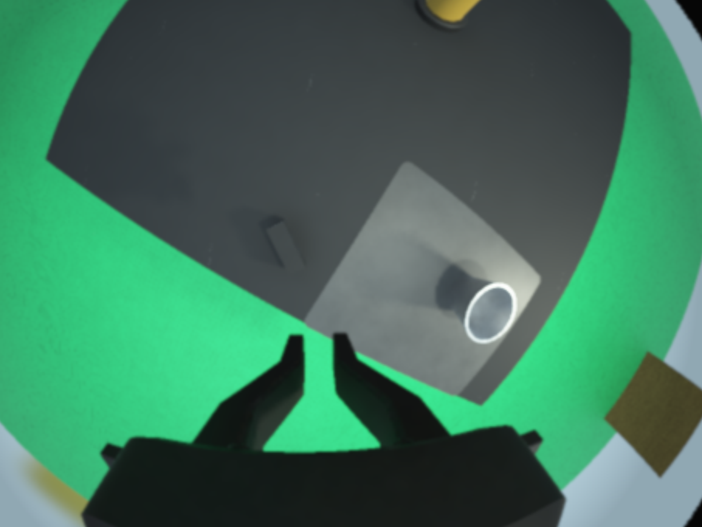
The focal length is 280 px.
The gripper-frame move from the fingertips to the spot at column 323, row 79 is 10 mm to the right, 242 mm up and 257 mm forward.
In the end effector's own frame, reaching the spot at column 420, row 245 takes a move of 151 mm to the right, 10 mm up and 261 mm forward.
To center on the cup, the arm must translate right.
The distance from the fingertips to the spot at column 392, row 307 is 299 mm.
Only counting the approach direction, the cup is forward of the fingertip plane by 232 mm.
